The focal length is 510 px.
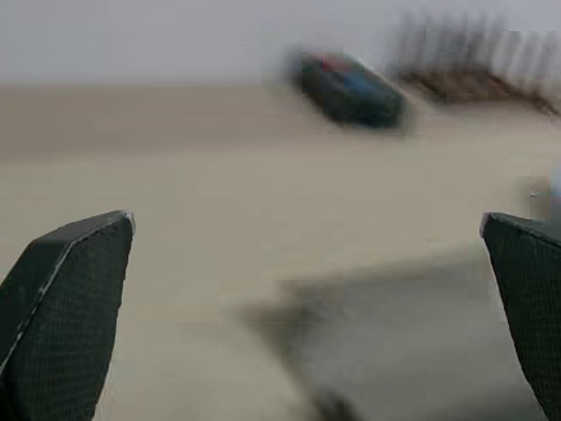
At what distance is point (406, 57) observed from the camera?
826 mm

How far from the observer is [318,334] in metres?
0.326

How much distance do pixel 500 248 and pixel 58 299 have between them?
0.079 meters

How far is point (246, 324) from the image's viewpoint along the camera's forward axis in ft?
1.076

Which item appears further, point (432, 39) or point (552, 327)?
point (432, 39)

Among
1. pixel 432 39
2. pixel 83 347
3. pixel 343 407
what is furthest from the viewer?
pixel 432 39

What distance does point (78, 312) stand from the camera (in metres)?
0.075

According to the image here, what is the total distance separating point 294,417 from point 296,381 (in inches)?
0.93

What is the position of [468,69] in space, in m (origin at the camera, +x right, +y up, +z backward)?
(0.324, 0.244, -0.874)

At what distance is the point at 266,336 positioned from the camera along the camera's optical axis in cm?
32.1

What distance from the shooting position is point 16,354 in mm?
58

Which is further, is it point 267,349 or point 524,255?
point 267,349

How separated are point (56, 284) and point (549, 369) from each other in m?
0.075

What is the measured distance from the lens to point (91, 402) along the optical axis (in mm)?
79

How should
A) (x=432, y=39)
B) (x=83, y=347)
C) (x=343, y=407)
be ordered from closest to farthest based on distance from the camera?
(x=83, y=347)
(x=343, y=407)
(x=432, y=39)

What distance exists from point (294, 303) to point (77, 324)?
280 millimetres

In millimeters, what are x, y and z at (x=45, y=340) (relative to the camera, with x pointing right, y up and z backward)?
(-30, -17, -65)

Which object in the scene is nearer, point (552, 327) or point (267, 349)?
point (552, 327)

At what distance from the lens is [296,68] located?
754 mm

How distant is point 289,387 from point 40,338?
0.244m

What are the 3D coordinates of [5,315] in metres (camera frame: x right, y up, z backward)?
(-0.034, -0.013, -0.062)

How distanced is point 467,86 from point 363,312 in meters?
0.584

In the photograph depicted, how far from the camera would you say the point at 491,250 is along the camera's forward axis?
10.5cm
